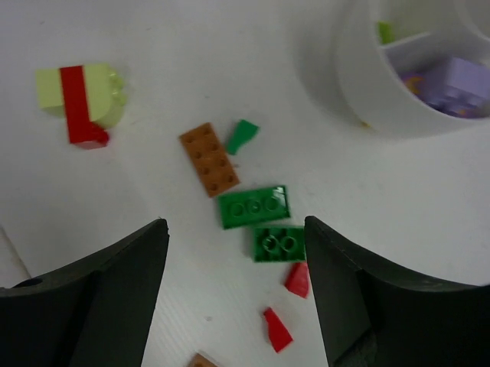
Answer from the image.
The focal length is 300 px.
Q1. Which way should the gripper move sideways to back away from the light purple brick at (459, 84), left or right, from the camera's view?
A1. left

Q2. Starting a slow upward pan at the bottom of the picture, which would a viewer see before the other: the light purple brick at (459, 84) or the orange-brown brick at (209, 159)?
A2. the orange-brown brick

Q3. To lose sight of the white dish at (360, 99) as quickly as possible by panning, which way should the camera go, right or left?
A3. left

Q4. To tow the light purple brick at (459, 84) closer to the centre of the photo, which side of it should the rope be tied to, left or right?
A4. left

